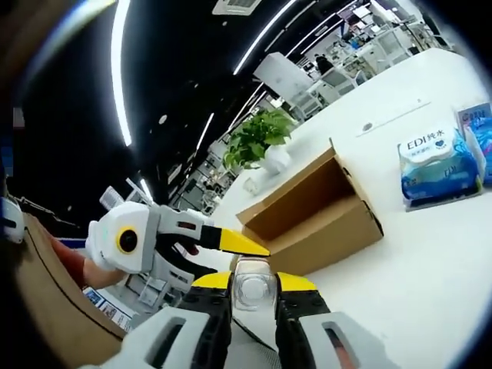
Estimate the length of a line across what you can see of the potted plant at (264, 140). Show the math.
Physical span ≈ 23.0 cm
Endpoints: (231, 136), (284, 143)
Span in the image = √((284 − 231)² + (143 − 136)²) = 53 px
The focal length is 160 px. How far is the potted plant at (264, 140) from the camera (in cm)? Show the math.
Distance from the camera = focal length × physical span / span in the image = 160 × 23.0 / 53 = 69.4 cm
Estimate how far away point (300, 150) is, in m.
0.760
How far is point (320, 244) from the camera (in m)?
0.211
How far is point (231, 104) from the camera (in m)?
4.911
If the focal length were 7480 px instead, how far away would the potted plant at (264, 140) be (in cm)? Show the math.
Distance from the camera = focal length × physical span / span in the image = 7480 × 23.0 / 53 = 3246.0 cm
